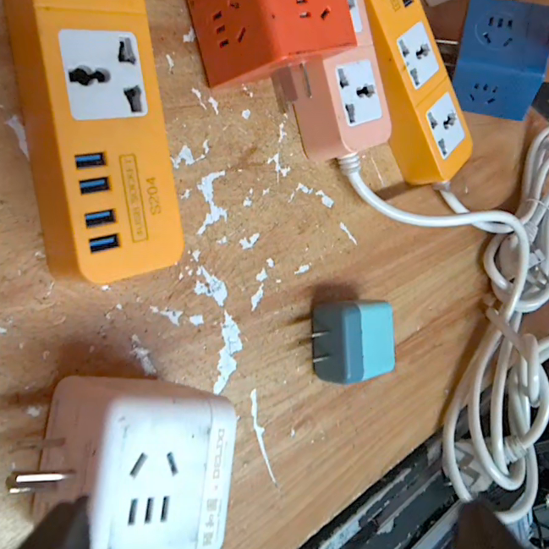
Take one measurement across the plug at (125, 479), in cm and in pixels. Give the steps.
Real size ≈ 7.4 cm
Edge pixels: (37, 472), (228, 488)
Apparent size = √((228 − 37)² + (488 − 472)²) = 192 px
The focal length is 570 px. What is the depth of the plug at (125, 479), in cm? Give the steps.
Depth = focal length × real size ÷ apparent size = 570 × 7.4 ÷ 192 = 22.0 cm
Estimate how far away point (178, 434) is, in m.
0.210
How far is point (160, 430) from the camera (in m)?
0.205
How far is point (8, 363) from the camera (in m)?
0.227
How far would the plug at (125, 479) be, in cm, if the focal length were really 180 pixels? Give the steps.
Depth = focal length × real size ÷ apparent size = 180 × 7.4 ÷ 192 = 6.9 cm
